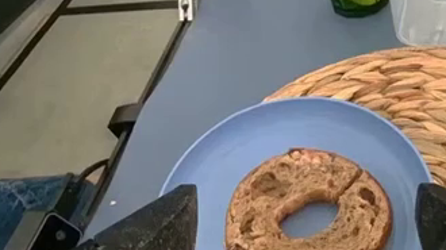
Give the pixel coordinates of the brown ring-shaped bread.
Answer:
(308, 217)

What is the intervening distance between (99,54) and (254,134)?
1.837 meters

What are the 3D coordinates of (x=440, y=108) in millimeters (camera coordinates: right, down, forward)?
(176, -13, 339)

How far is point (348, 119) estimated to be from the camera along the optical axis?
0.329 metres

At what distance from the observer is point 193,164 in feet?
1.148

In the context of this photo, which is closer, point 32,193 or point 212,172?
point 212,172

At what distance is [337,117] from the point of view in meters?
0.334

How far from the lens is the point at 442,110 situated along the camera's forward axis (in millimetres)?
337

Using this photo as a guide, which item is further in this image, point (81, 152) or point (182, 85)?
point (81, 152)

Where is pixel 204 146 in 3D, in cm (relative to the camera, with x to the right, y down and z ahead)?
(-1.4, 1.7, 35.5)

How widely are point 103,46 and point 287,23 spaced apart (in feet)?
5.748

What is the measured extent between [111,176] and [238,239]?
0.176m

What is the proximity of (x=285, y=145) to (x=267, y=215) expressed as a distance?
0.213ft

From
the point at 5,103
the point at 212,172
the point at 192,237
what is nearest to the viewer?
the point at 192,237

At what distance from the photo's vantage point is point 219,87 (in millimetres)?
455

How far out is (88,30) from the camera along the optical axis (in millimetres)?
2244

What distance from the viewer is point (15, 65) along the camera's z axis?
2.241 m

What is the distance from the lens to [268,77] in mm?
440
